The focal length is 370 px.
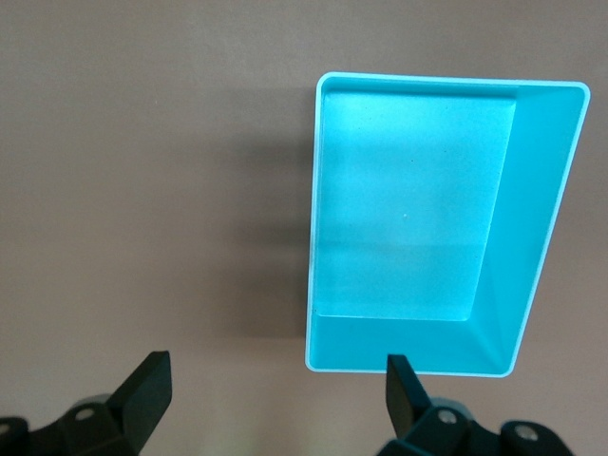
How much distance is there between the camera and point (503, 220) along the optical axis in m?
0.44

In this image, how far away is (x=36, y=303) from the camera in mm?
508

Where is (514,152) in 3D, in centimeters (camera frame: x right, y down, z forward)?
(24.0, -8.9, 42.1)

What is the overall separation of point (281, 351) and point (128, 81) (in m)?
0.40

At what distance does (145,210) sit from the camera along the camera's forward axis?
0.46 metres

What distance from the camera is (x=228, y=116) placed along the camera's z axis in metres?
0.42

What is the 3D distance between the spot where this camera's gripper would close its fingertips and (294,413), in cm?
46.8

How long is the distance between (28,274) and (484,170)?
608mm

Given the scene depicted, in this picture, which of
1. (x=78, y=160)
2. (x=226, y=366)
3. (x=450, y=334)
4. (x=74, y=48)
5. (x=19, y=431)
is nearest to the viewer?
(x=19, y=431)

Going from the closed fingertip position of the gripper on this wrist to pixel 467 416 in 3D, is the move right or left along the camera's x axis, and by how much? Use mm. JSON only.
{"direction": "right", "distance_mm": 58}

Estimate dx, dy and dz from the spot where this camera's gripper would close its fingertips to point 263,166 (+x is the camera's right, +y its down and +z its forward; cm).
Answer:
(-4.1, -13.5, 28.0)

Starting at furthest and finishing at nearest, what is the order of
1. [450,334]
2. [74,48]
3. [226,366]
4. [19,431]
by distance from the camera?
[226,366] > [450,334] > [74,48] > [19,431]

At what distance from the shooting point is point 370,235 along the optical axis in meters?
0.47

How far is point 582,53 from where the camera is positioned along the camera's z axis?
399 mm

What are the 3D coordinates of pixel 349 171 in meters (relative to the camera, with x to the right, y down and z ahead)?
(0.052, -0.070, 0.445)

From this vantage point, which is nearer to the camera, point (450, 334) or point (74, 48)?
point (74, 48)

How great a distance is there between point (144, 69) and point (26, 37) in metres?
0.13

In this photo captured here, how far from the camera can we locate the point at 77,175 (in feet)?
1.47

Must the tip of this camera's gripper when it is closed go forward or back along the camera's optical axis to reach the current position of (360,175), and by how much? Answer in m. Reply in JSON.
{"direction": "forward", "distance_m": 0.283}

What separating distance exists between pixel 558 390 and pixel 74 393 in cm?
74.1

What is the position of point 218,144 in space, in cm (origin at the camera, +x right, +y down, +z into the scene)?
(-10.5, -10.0, 43.5)

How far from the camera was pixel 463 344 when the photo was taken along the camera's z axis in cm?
47.1

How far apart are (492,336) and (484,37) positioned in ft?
1.15

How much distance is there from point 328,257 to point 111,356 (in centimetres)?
35.4

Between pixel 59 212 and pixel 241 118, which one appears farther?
pixel 59 212

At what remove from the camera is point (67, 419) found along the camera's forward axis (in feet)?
0.34

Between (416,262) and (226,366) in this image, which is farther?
(226,366)
